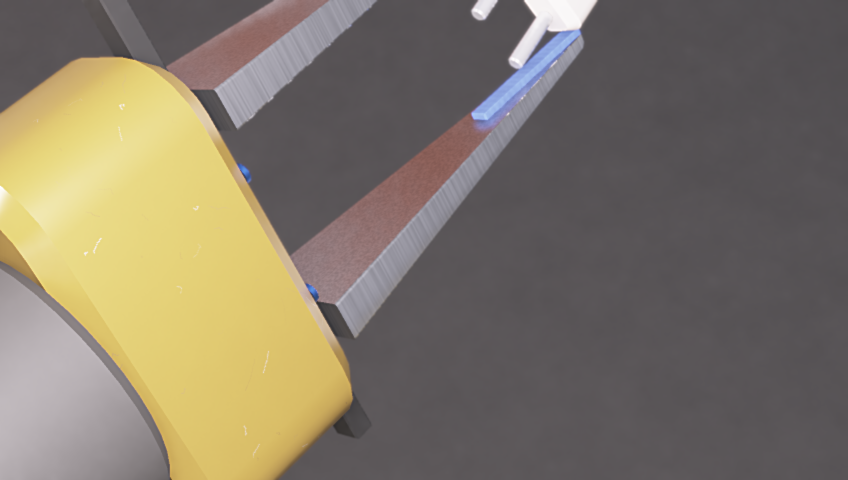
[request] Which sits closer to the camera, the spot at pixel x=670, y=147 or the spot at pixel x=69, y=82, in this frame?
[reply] the spot at pixel x=69, y=82
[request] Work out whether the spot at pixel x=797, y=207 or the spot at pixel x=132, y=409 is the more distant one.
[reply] the spot at pixel x=797, y=207
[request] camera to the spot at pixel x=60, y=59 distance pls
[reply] 1.93 m
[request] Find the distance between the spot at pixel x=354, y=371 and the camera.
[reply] 1.62 m
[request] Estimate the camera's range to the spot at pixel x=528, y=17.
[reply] 1.93 m
